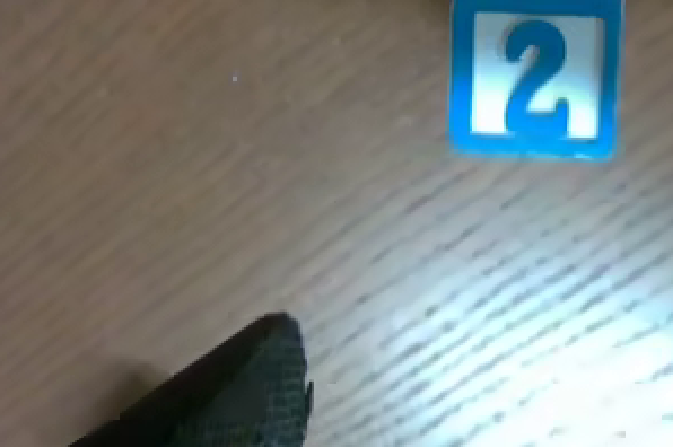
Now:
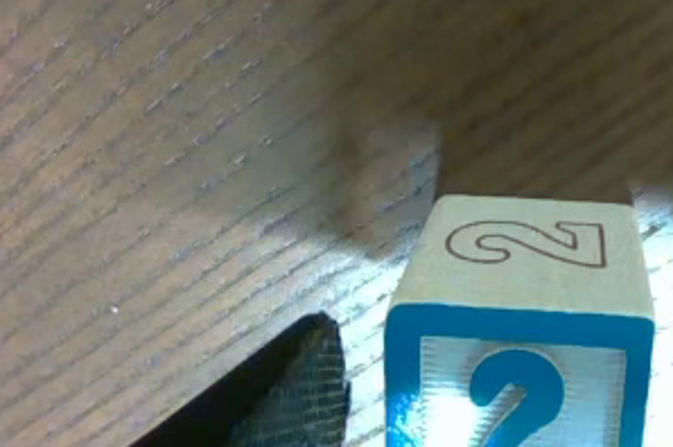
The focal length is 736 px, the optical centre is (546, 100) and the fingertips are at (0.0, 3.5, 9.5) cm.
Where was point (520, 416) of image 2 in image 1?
[537, 70]
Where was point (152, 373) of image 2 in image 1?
[257, 131]
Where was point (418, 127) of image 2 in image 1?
out of view
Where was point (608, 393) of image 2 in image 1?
[594, 52]
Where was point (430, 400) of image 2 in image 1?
[480, 61]
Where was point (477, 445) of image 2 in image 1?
[509, 95]
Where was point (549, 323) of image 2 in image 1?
[556, 1]
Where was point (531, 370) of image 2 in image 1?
[544, 35]
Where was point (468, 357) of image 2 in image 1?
[505, 27]
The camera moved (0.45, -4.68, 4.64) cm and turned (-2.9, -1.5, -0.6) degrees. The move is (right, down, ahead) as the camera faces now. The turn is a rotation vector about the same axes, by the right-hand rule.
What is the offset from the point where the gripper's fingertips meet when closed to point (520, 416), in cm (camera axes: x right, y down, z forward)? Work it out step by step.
In image 1: (537, 70)
Lens distortion: small
Without the rotation = (537, 70) rotated by (2.9, 1.5, 0.6) degrees = (557, 33)
Parallax in y = 33 - 416 = -383 px
Pixels from centre = 33 - 100 = -67 px
Depth = (focal length * move down - pixels from centre * move ahead) / parallax = (736 * (-4.68) - (-67) * 4.64) / (-383) = (-3444.48 - (-310.88)) / (-383) = -3133.6 / (-383) = 8.2 cm
Right of the camera = (x - centre x) * depth / focal length = (520 - 546) * 8.2 / 736 = -0.3 cm
Down from the camera = (y - centre y) * depth / focal length = (416 - 100) * 8.2 / 736 = 3.5 cm
From the fingertips = (right, down, depth) - fingertips = (-0.3, 3.5, 8.2) - (0.0, 3.5, 9.5) = (-0.3, 0.0, -1.3) cm
Between the fingers? yes
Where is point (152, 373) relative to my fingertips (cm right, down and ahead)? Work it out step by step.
In image 1: (257, 131)
Lens distortion: small
Without the rotation = (257, 131) rotated by (2.9, 1.5, 0.6) degrees = (279, 91)
Parallax in y = 91 - 373 = -282 px
Pixels from centre = 91 - 100 = -9 px
Depth = (focal length * move down - pixels from centre * move ahead) / parallax = (736 * (-4.68) - (-9) * 4.64) / (-282) = (-3444.48 - (-41.76)) / (-282) = -3402.72 / (-282) = 12.1 cm
Right of the camera = (x - centre x) * depth / focal length = (152 - 546) * 12.1 / 736 = -6.5 cm
Down from the camera = (y - centre y) * depth / focal length = (373 - 100) * 12.1 / 736 = 4.5 cm
From the fingertips = (right, down, depth) - fingertips = (-6.5, 4.5, 12.1) - (0.0, 3.5, 9.5) = (-6.5, 1.0, 2.6) cm
Between the fingers? no
